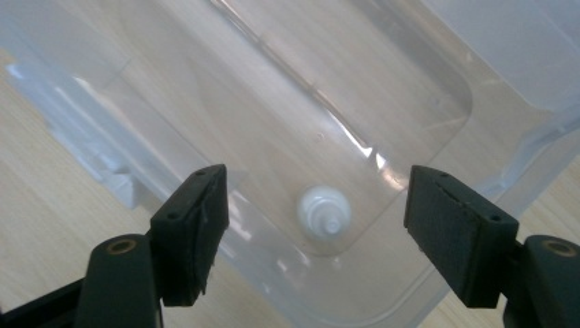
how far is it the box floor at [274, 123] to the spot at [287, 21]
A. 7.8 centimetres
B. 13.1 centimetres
A

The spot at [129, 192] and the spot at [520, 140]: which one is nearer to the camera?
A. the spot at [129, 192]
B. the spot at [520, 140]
A

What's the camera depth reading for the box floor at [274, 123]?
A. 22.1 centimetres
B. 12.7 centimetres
A

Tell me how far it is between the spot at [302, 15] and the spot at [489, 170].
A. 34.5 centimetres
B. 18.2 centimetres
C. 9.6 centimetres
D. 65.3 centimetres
B

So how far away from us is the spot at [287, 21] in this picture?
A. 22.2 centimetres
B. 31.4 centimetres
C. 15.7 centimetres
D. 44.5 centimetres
A

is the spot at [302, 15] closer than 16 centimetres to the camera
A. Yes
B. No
B

